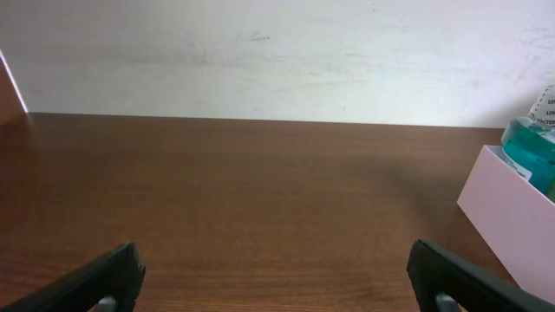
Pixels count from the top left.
If I'm looking through this camera, how far away is pixel x=266, y=256?
A) 63 centimetres B) 14 centimetres C) 30 centimetres
C
At what distance from the camera does pixel x=427, y=131 appear?
A) 38 centimetres B) 60 centimetres
B
If you measured from the camera, how much farther would pixel x=250, y=195 be than pixel x=192, y=242?
A) 3 centimetres B) 8 centimetres C) 5 centimetres
B
